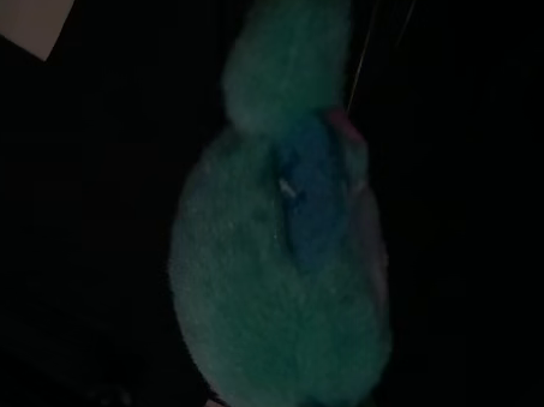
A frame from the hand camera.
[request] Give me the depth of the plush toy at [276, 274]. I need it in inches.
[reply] 2.9
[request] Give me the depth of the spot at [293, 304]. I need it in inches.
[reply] 3.0
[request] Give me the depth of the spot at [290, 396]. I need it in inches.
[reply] 3.2
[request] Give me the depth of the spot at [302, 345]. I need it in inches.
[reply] 3.1
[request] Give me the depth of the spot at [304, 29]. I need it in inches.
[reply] 2.6
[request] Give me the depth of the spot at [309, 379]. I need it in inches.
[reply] 3.2
